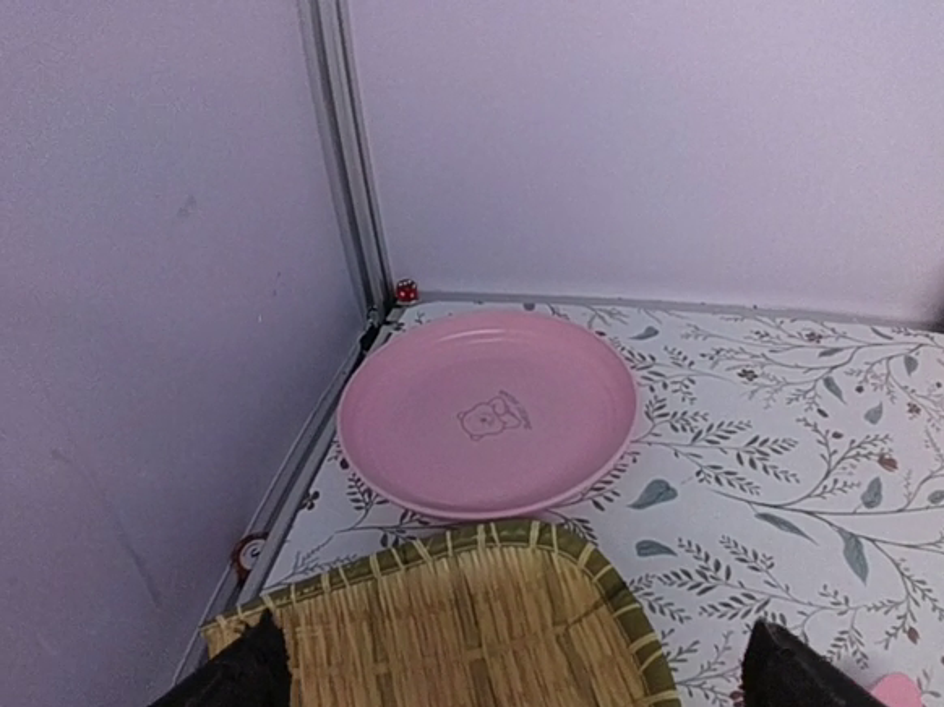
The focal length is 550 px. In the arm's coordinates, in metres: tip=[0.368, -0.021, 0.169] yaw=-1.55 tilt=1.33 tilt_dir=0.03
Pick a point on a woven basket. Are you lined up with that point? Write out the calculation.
Woven basket: at (487, 544)
Spot straight below the gripper: below the picture
Offset right in the picture ≈ -0.020 m
Offset up in the picture ≈ 0.115 m
Picture right, in the arm's axes = (cos(yaw), sin(yaw)) = (cos(-1.55), sin(-1.55)) = (0.021, -1.000)
Picture up, in the arm's axes = (-sin(yaw), cos(yaw)) = (1.000, 0.021)
Move = offset right * picture right + offset up * picture up = -0.020 * (0.021, -1.000) + 0.115 * (1.000, 0.021) = (0.115, 0.022) m
New position = tip + move = (0.368, -0.021) + (0.115, 0.022) = (0.483, 0.001) m
Length of the move = sqrt(0.115^2 + 0.022^2) = 0.117 m
Lined up (within 0.02 m)? 0.117 >= 0.02, so no
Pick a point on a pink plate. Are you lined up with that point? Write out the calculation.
Pink plate: at (487, 414)
Spot straight below the gripper: below the picture
Offset right in the picture ≈ -0.026 m
Offset up in the picture ≈ 0.239 m
Picture right, in the arm's axes = (cos(yaw), sin(yaw)) = (cos(-1.55), sin(-1.55)) = (0.021, -1.000)
Picture up, in the arm's axes = (-sin(yaw), cos(yaw)) = (1.000, 0.021)
Move = offset right * picture right + offset up * picture up = -0.026 * (0.021, -1.000) + 0.239 * (1.000, 0.021) = (0.238, 0.031) m
New position = tip + move = (0.368, -0.021) + (0.238, 0.031) = (0.606, 0.010) m
Length of the move = sqrt(0.238^2 + 0.031^2) = 0.240 m
Lined up (within 0.02 m)? 0.240 >= 0.02, so no
